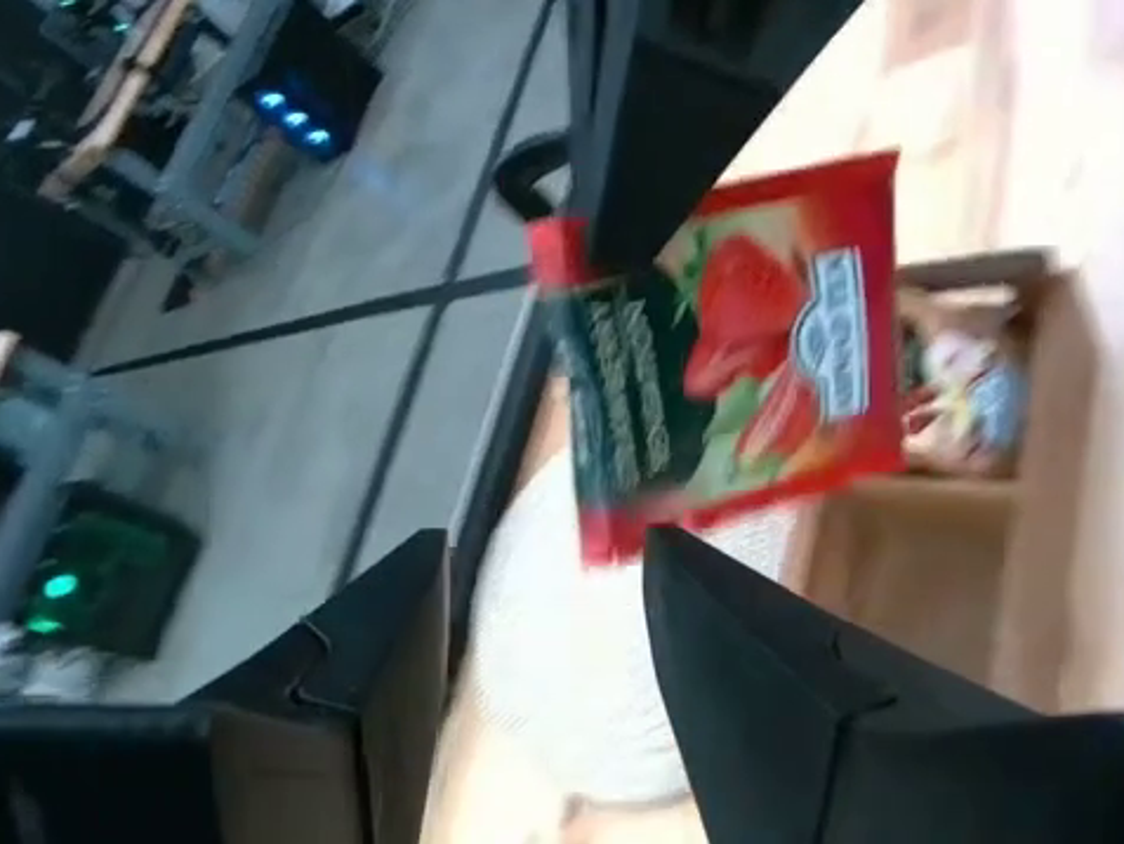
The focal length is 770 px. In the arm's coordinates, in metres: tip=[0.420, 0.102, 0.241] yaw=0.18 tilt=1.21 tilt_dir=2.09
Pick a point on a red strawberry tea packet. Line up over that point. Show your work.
Red strawberry tea packet: pixel (724, 345)
Going straight down, the gripper lands: below the image
Offset right in the image ≈ 0.027 m
Offset up in the image ≈ 0.044 m
Image right, in the arm's axes = (cos(yaw), sin(yaw)) = (cos(0.18), sin(0.18)) = (0.984, 0.179)
Image up, in the arm's axes = (-sin(yaw), cos(yaw)) = (-0.179, 0.984)
Move = offset right · image right + offset up · image up = 0.027 · (0.984, 0.179) + 0.044 · (-0.179, 0.984) = (0.019, 0.048) m
Goal = tip + move = (0.420, 0.102) + (0.019, 0.048) = (0.439, 0.150) m
Length of the move = √(0.019² + 0.048²) = 0.052 m
Lined up to begin with (within 0.02 m)? 0.052 ≥ 0.02, so no
